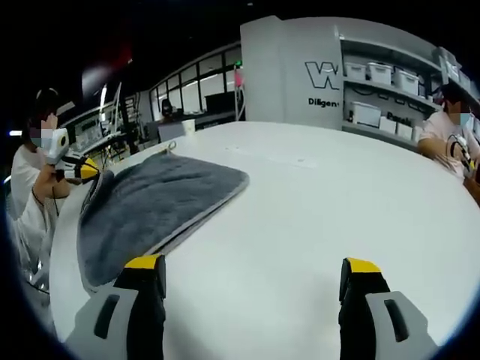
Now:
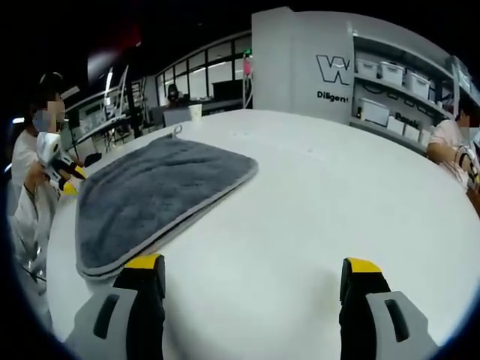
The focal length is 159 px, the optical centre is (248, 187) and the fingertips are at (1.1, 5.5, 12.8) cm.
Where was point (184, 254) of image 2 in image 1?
[182, 264]
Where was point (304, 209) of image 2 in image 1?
[296, 218]
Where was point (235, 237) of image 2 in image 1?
[228, 247]
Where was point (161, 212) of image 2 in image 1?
[159, 227]
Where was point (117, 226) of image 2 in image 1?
[117, 242]
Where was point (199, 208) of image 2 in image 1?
[194, 222]
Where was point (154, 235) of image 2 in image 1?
[153, 249]
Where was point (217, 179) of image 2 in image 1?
[211, 193]
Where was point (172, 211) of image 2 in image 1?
[168, 225]
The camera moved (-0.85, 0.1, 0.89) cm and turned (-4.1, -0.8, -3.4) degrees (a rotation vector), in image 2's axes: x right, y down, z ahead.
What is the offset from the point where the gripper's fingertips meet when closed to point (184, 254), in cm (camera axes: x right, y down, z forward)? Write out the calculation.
In image 1: (182, 264)
Lens distortion: too large to triangulate
Depth by eye ≈ 13.6 cm
Right of the camera ≈ -6.3 cm
Down from the camera ≈ 6.6 cm
From the fingertips = (right, down, depth) - fingertips = (-6.3, 6.6, 13.6) - (1.1, 5.5, 12.8) = (-7.4, 1.1, 0.8) cm
Would the fingertips close on that exact spot? no
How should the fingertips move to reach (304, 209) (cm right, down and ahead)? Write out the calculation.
In image 1: (296, 218)
Lens distortion: small
With the camera's turn undone = (296, 218) rotated by (4.1, 0.8, 3.4) degrees = (296, 209)
Disparity in x = 296 - 304 = -8 px, too small to triangulate
Depth by eye ≈ 18.7 cm
Right of the camera ≈ 6.9 cm
Down from the camera ≈ 2.7 cm
From the fingertips = (right, down, depth) - fingertips = (6.9, 2.7, 18.7) - (1.1, 5.5, 12.8) = (5.8, -2.8, 5.9) cm
Would the fingertips close on that exact spot? no
